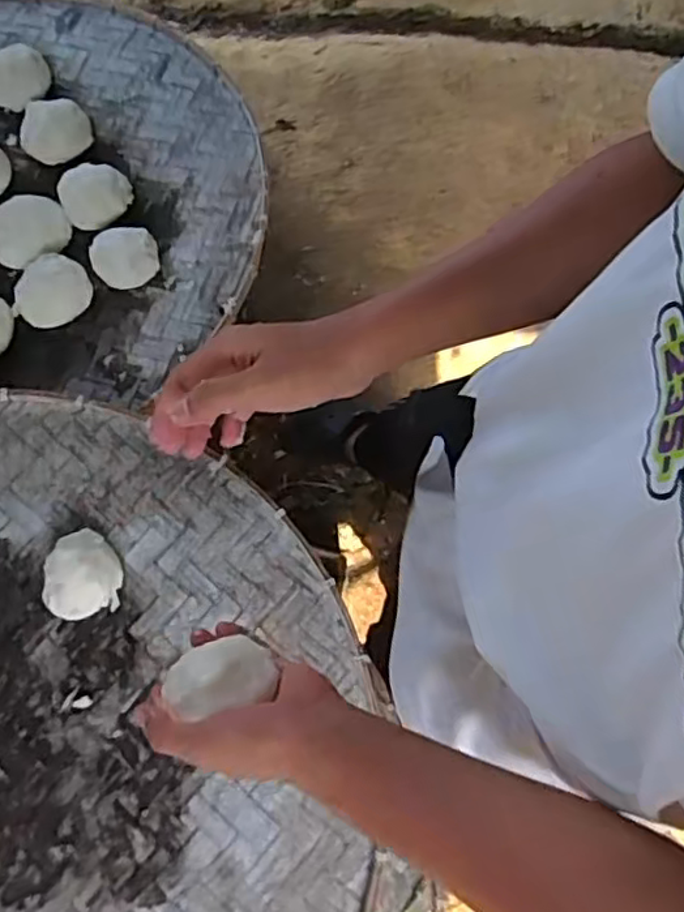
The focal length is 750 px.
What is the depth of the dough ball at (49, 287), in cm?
84.8
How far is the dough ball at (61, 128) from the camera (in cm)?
93.1
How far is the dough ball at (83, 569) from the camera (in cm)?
71.3
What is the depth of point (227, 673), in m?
0.50
